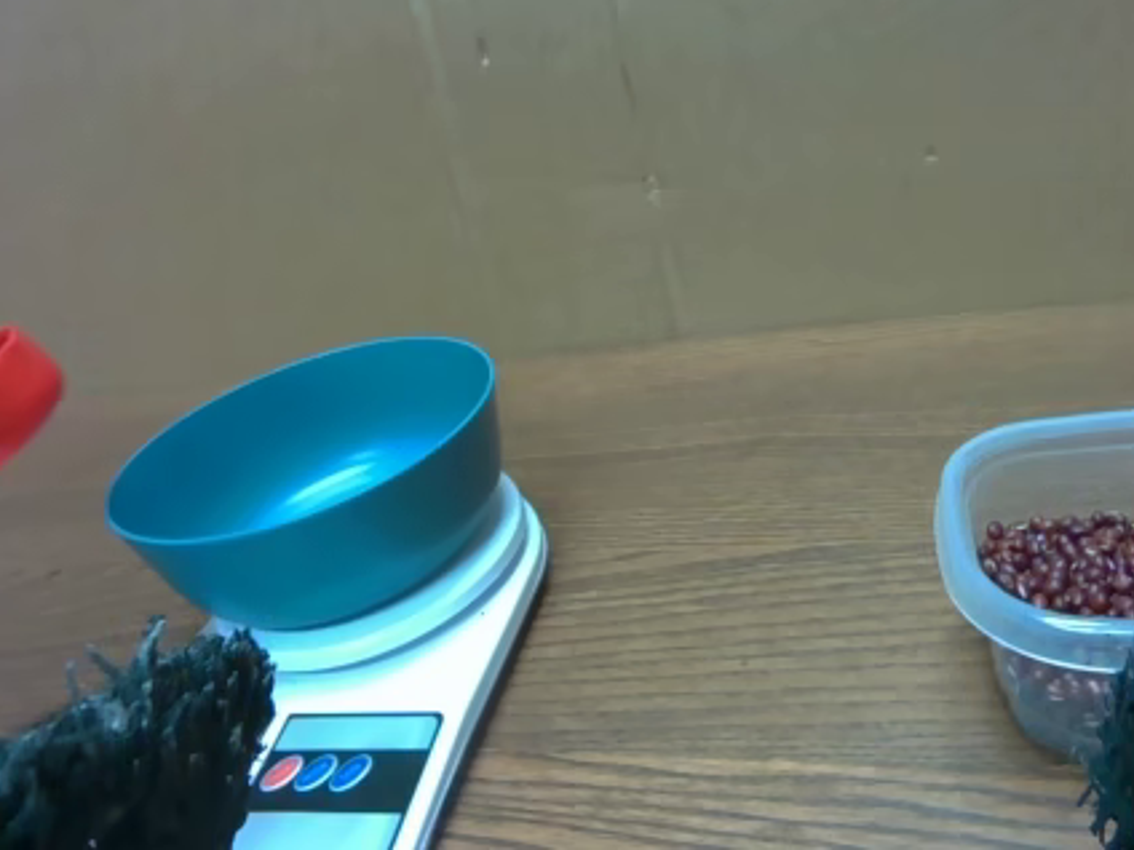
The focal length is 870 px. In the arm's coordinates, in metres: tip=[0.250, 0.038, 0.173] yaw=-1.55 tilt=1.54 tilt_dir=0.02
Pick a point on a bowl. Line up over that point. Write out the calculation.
Bowl: at (295, 527)
Going straight down, the gripper lands: below the picture
Error right in the picture ≈ -0.163 m
Error up in the picture ≈ 0.182 m
Picture right, in the arm's axes = (cos(yaw), sin(yaw)) = (cos(-1.55), sin(-1.55)) = (0.021, -1.000)
Picture up, in the arm's axes = (-sin(yaw), cos(yaw)) = (1.000, 0.021)
Move = error right × picture right + error up × picture up = -0.163 × (0.021, -1.000) + 0.182 × (1.000, 0.021) = (0.179, 0.167) m
New position = tip + move = (0.250, 0.038) + (0.179, 0.167) = (0.429, 0.205) m
Length of the move = √(0.179² + 0.167²) = 0.245 m
Lined up to begin with (within 0.02 m)? 0.245 ≥ 0.02, so no
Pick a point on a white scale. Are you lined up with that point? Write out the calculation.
White scale: at (391, 674)
Going straight down, the gripper lands: below the picture
Error right in the picture ≈ -0.153 m
Error up in the picture ≈ 0.184 m
Picture right, in the arm's axes = (cos(yaw), sin(yaw)) = (cos(-1.55), sin(-1.55)) = (0.021, -1.000)
Picture up, in the arm's axes = (-sin(yaw), cos(yaw)) = (1.000, 0.021)
Move = error right × picture right + error up × picture up = -0.153 × (0.021, -1.000) + 0.184 × (1.000, 0.021) = (0.181, 0.157) m
New position = tip + move = (0.250, 0.038) + (0.181, 0.157) = (0.431, 0.195) m
Length of the move = √(0.181² + 0.157²) = 0.240 m
Lined up (within 0.02 m)? 0.240 ≥ 0.02, so no
